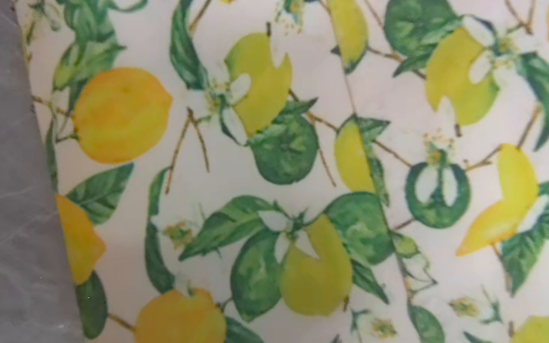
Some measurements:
How far is the cloth seen at x=424, y=130 from where the picture was taken in inches? Tell me briefly.
Answer: The depth is 5.2 inches.
How far apart, point to point, are the cloth seen at x=424, y=130 and pixel x=38, y=335 in inches? Tell me briefly.
Answer: They're about 4.9 inches apart.
Given 9.4 inches, is pixel x=5, y=126 nearer the camera than that?
Answer: yes
What depth does the camera see pixel x=31, y=70 at in inches? Tell me briefly.
Answer: Roughly 4.7 inches from the viewpoint.
Compute the norm of the vector from pixel x=5, y=126 to pixel x=58, y=195. Measure in inches. Tell me briefly.
Answer: Straight line: 0.9 inches.
Is pixel x=19, y=17 less than 10 inches from the camera?
Answer: yes
Please tell me the depth of pixel x=29, y=224 as seen from the camera. Measure in inches. Tell me briefly.
Answer: Depth: 4.8 inches.
How far from the camera would you say pixel x=487, y=193 is in inches? Tell me briefly.
Answer: 5.2 inches from the camera.
